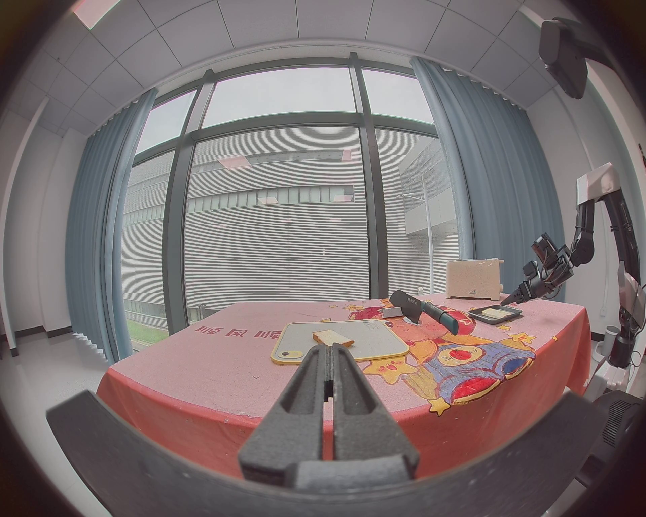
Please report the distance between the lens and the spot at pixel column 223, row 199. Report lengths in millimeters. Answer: 1176
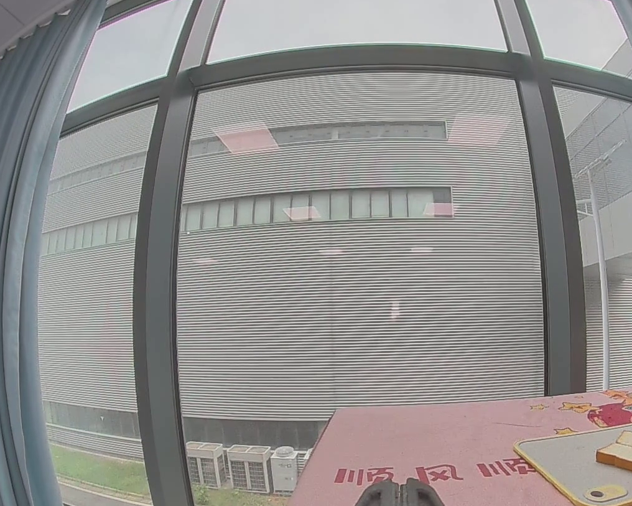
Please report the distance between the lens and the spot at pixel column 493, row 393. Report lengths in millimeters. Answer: 954
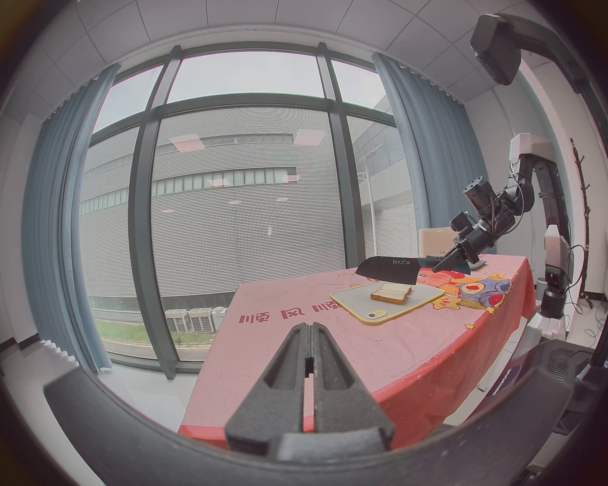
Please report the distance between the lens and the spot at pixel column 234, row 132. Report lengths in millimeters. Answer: 1027
